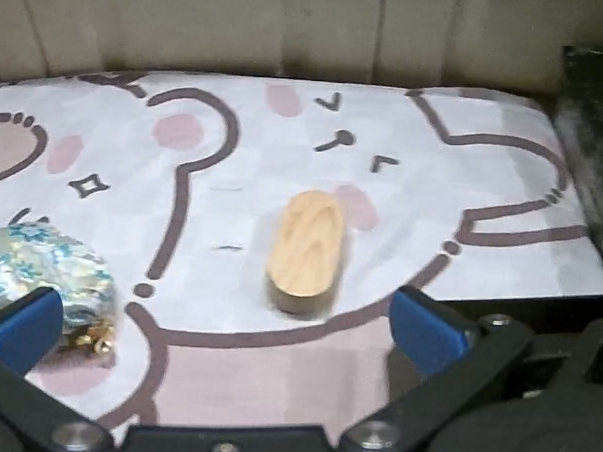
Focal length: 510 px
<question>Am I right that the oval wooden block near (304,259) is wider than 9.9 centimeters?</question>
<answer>no</answer>
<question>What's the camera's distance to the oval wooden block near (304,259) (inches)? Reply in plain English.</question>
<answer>Measured from the camera, the oval wooden block near (304,259) is 12.9 inches away.</answer>
